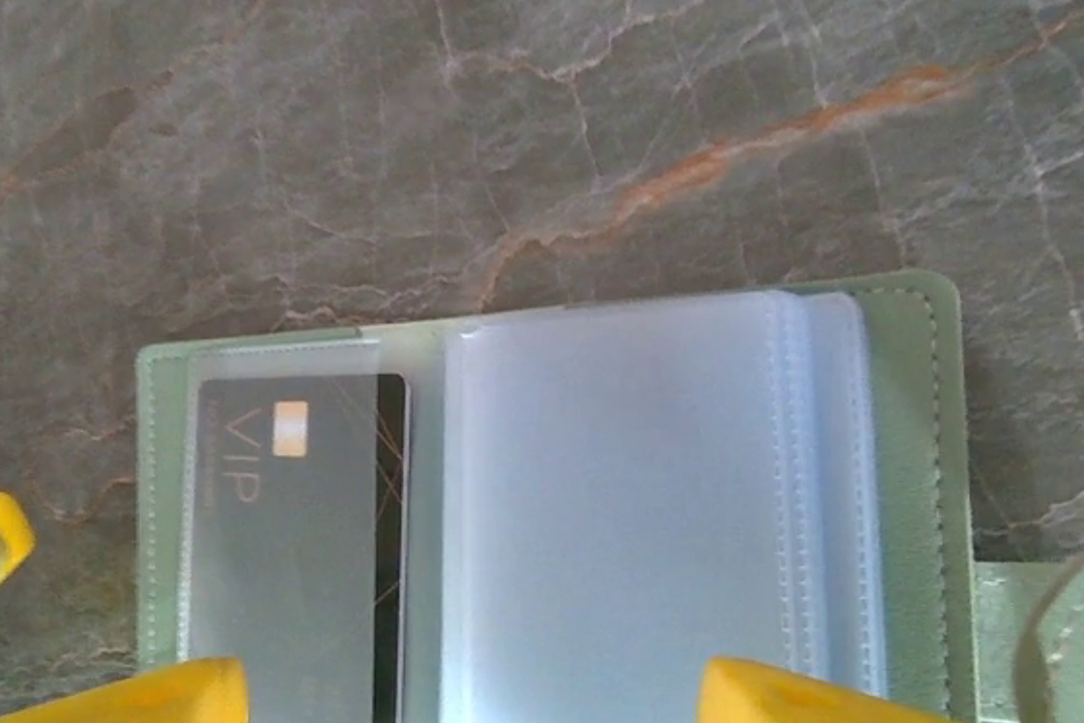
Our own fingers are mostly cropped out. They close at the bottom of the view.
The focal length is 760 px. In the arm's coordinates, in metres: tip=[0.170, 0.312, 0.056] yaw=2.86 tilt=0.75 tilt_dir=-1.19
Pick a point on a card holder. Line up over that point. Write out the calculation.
Card holder: at (933, 456)
Going straight down, the gripper lands at: (564, 653)
Offset right in the image ≈ 0.052 m
Offset up in the image ≈ 0.031 m
Image right, in the arm's axes = (cos(yaw), sin(yaw)) = (cos(2.86), sin(2.86)) = (-0.961, 0.278)
Image up, in the arm's axes = (-sin(yaw), cos(yaw)) = (-0.278, -0.961)
Move = offset right × image right + offset up × image up = 0.052 × (-0.961, 0.278) + 0.031 × (-0.278, -0.961) = (-0.059, -0.015) m
Goal = tip + move = (0.170, 0.312) + (-0.059, -0.015) = (0.111, 0.297) m
Length of the move = √((-0.059)² + (-0.015)²) = 0.061 m
Lined up to begin with (within 0.02 m)? 0.061 ≥ 0.02, so no
